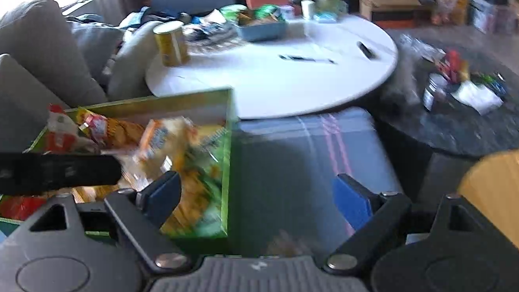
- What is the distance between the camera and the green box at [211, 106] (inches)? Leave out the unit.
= 13.4
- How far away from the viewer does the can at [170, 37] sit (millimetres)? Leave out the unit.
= 732
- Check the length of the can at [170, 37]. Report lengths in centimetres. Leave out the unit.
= 12.2
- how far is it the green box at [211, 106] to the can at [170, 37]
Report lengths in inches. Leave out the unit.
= 18.3
